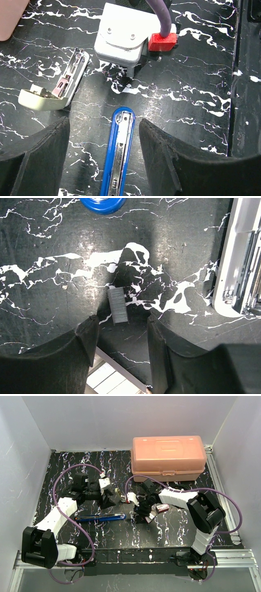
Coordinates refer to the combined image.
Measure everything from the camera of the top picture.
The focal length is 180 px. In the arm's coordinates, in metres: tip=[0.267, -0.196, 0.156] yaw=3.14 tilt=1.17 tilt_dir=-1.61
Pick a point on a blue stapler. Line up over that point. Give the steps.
Blue stapler: at (119, 151)
Going straight down, the gripper lands at: (98, 135)
Offset right in the image: about 0.030 m
Offset up in the image: about -0.025 m
Image right, in the arm's axes = (cos(yaw), sin(yaw)) = (cos(3.14), sin(3.14)) = (-1.000, 0.002)
Image up, in the arm's axes = (-sin(yaw), cos(yaw)) = (-0.002, -1.000)
Move = offset right * image right + offset up * image up = 0.030 * (-1.000, 0.002) + (-0.025) * (-0.002, -1.000) = (-0.030, 0.025) m
Target = tip + move = (0.267, -0.196) + (-0.030, 0.025) = (0.237, -0.171) m
Distance to move = sqrt((-0.030)^2 + 0.025^2) = 0.039 m
Lined up to begin with (within 0.02 m)? 0.039 >= 0.02, so no
